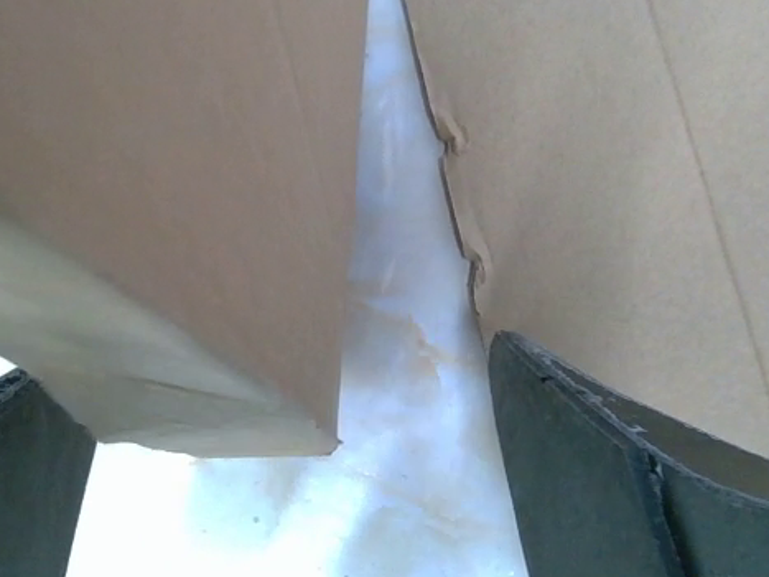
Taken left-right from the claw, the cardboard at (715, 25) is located 10.5 centimeters to the right.
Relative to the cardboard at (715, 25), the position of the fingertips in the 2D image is lower.
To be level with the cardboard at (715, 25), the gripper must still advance 7.7 centimeters.
